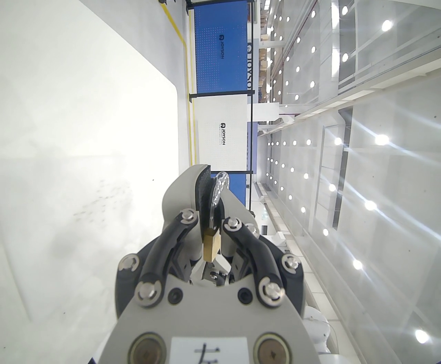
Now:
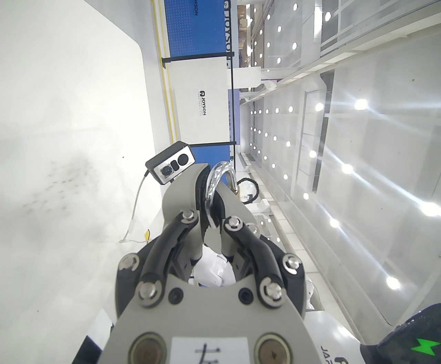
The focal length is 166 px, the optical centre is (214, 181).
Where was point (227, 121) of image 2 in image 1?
[245, 151]
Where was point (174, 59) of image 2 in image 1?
[200, 95]
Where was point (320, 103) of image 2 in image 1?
[338, 137]
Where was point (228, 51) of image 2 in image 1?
[249, 89]
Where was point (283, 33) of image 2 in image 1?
[301, 73]
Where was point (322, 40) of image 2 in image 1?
[339, 79]
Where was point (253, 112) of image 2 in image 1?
[271, 143]
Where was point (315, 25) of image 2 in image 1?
[332, 65]
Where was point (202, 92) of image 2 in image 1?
[222, 124]
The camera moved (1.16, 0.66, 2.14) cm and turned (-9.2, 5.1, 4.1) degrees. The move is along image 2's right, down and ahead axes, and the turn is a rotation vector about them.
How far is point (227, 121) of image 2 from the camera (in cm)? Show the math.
Same point in image 1: (245, 151)
Lens distortion: small
Corrected for the turn = (245, 151) rotated by (9.2, -5.1, -4.1) degrees = (228, 121)
Parallax in x = 228 − 227 = 1 px, too small to triangulate
Depth ≈ 304.8 cm
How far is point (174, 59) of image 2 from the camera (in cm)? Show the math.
Same point in image 1: (200, 95)
Lens distortion: too large to triangulate
Depth ≈ 265.3 cm
